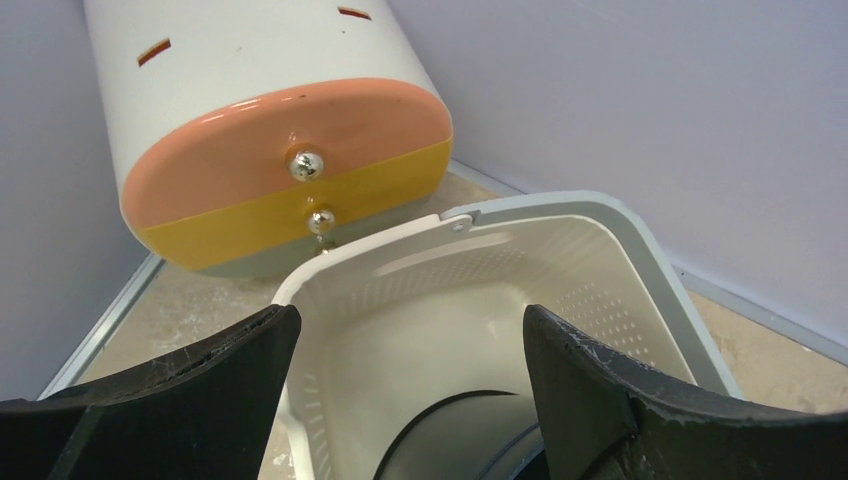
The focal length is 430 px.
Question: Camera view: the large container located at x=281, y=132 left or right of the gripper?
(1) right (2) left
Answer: (2) left

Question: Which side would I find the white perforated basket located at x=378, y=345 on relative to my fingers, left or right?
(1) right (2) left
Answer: (2) left

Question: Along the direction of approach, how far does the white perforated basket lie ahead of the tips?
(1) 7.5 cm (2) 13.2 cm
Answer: (2) 13.2 cm

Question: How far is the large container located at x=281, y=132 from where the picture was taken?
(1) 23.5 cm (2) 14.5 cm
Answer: (1) 23.5 cm

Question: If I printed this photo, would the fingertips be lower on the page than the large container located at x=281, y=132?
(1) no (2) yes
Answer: (2) yes

